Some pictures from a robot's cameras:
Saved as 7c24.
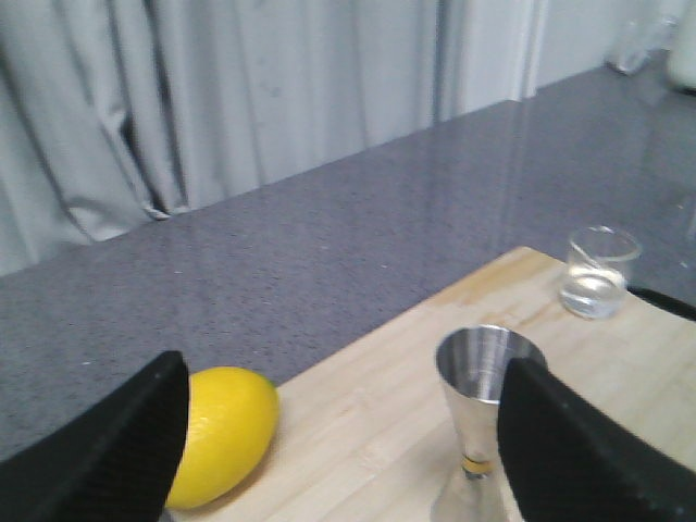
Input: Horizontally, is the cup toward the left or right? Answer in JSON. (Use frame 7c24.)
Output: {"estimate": "right"}
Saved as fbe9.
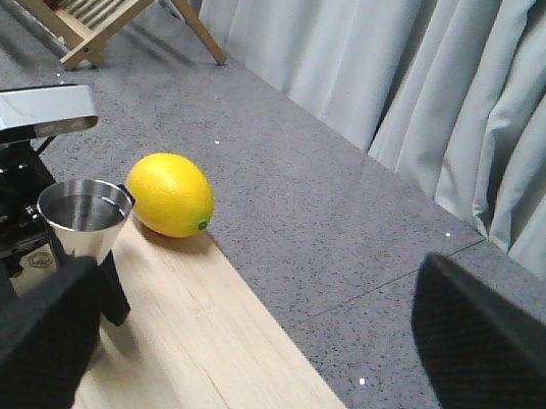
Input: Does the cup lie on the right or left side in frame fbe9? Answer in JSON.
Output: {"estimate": "left"}
